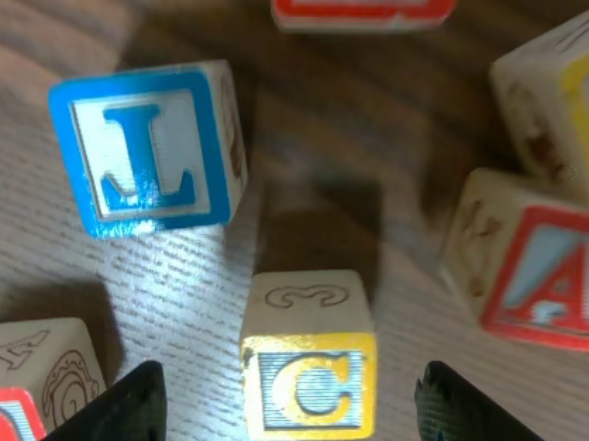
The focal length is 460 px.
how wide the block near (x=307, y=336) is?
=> 2.9 cm.
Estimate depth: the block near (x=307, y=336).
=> 9.8 cm.
